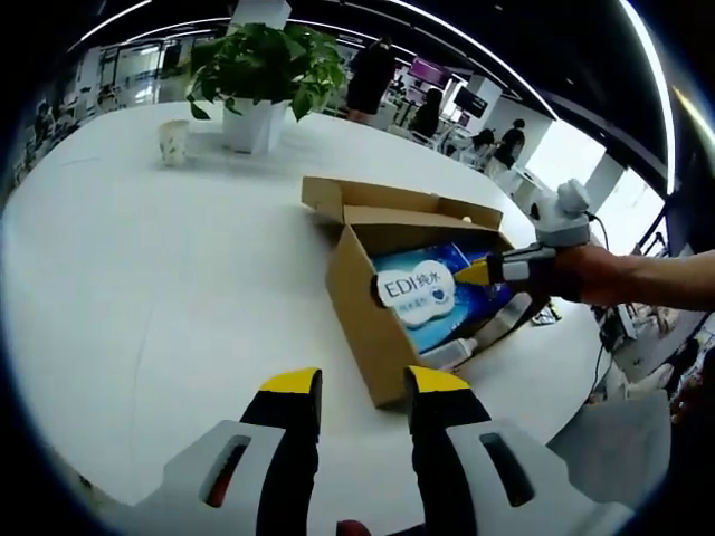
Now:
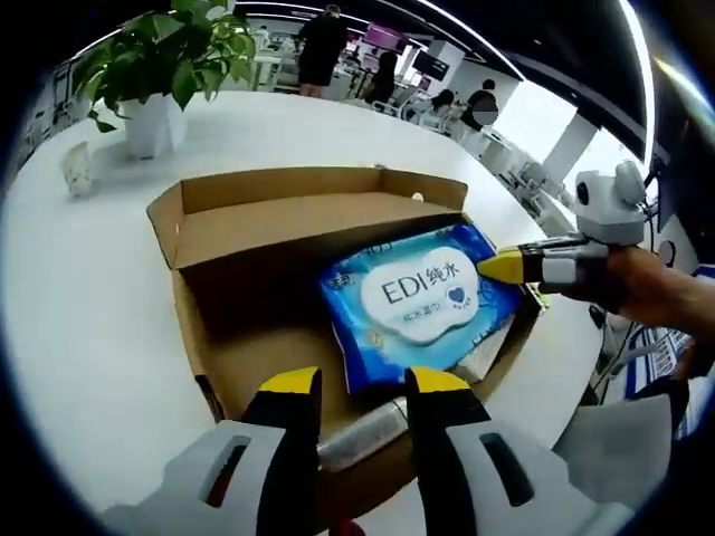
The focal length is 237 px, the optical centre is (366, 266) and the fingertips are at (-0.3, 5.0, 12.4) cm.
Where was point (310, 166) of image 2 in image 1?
[393, 187]
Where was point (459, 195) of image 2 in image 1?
[497, 220]
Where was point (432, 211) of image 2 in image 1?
[479, 227]
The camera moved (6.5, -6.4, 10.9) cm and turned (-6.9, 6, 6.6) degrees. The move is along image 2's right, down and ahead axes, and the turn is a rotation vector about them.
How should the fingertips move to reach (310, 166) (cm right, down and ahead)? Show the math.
Same point in image 1: (393, 187)
Lens distortion: too large to triangulate
Estimated depth ≈ 28.2 cm
Right of the camera ≈ -7.3 cm
Down from the camera ≈ -12.9 cm
Offset = (right, down, depth) − fingertips = (-7.3, -12.9, 28.2) − (-0.3, 5.0, 12.4) = (-7.0, -17.9, 15.8) cm
Between the fingers? no
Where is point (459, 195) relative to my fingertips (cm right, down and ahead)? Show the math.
Same point in image 1: (497, 220)
Lens distortion: too large to triangulate
Estimated depth ≈ 27.1 cm
Right of the camera ≈ 11.7 cm
Down from the camera ≈ -8.8 cm
Offset = (right, down, depth) − fingertips = (11.7, -8.8, 27.1) − (-0.3, 5.0, 12.4) = (12.0, -13.8, 14.7) cm
Between the fingers? no
